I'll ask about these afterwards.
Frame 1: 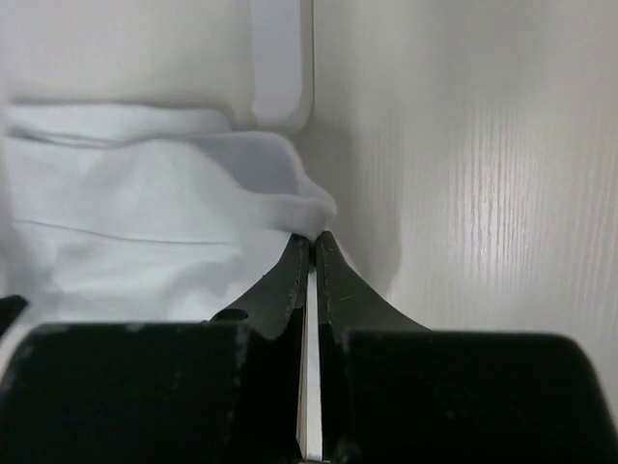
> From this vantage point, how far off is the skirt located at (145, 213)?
about 0.267m
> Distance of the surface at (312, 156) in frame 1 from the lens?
about 0.252m
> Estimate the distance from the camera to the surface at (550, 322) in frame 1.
about 0.241m
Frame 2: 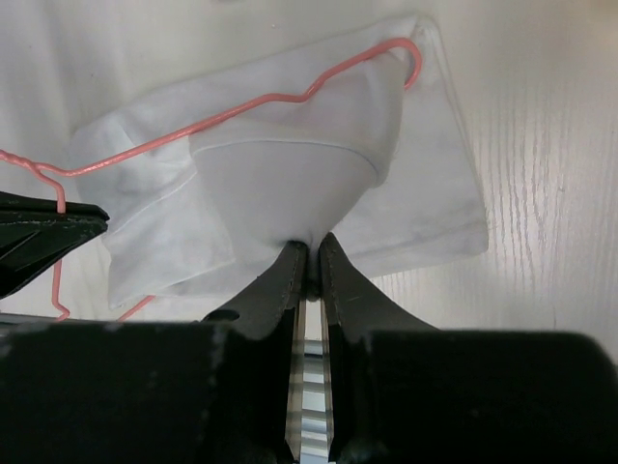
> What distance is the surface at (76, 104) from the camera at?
about 0.358m
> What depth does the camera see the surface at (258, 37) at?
about 0.298m
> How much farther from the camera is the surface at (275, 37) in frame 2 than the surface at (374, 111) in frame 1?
0.054m
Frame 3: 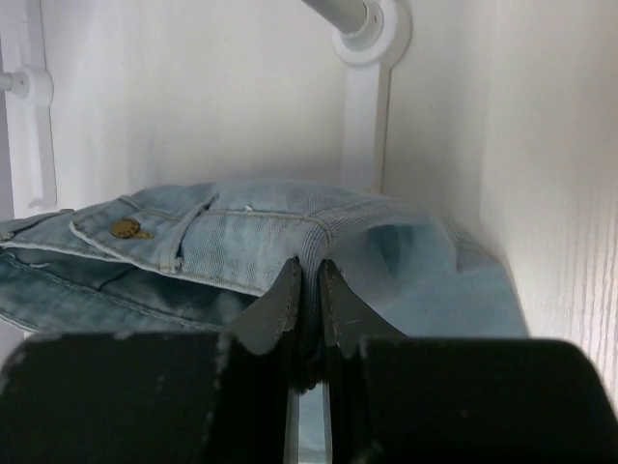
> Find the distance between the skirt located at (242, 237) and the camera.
about 0.184m
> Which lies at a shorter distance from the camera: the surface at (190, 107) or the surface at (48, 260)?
the surface at (48, 260)
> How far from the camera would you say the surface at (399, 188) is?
about 0.332m
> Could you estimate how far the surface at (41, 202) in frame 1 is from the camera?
about 0.290m
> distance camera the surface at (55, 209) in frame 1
about 0.289m
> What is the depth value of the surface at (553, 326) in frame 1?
about 0.241m
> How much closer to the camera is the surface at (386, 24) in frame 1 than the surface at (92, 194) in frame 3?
0.309m
